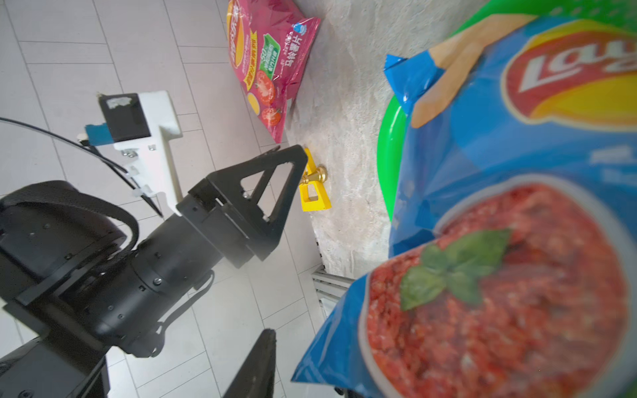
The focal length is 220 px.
the bag at (270, 32) forward distance from tips along the tool axis: 0.361 m.
claw alignment to the bag at (270, 32): 0.064 m left, then 0.162 m up.
